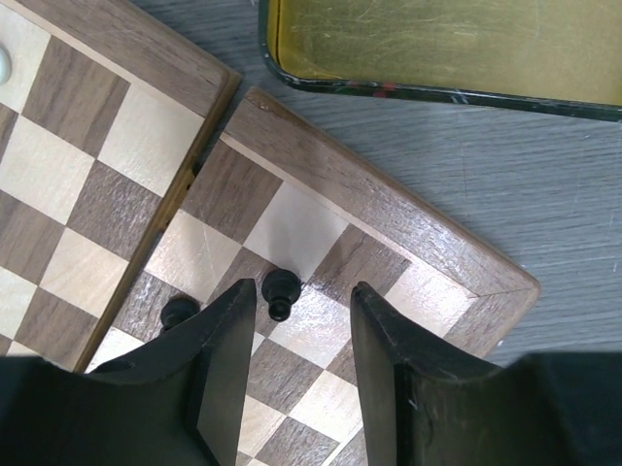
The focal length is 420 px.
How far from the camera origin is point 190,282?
0.169 metres

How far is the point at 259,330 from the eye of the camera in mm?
177

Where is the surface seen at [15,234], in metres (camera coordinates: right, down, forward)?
(-0.116, 0.001, 0.162)

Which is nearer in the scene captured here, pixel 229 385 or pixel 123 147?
pixel 229 385

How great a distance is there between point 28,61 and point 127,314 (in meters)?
0.100

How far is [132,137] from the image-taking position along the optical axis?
0.150 m

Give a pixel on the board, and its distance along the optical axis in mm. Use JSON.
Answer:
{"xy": [385, 208], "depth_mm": 160}

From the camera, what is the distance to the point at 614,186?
18.3cm

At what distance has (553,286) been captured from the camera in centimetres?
19.8

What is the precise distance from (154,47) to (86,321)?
0.113m

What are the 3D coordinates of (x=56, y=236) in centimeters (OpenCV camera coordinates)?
(-9.9, 0.1, 16.2)

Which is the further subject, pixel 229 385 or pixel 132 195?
pixel 132 195

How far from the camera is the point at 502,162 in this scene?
0.180m

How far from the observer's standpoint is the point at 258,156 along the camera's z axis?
153 mm

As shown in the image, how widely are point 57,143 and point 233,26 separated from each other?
7.9 cm

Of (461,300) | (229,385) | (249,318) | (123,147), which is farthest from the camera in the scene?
(461,300)

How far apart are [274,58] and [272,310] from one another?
84 millimetres

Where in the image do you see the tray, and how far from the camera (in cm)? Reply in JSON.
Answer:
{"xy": [484, 38], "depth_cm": 16.1}

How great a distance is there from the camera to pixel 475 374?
70 mm
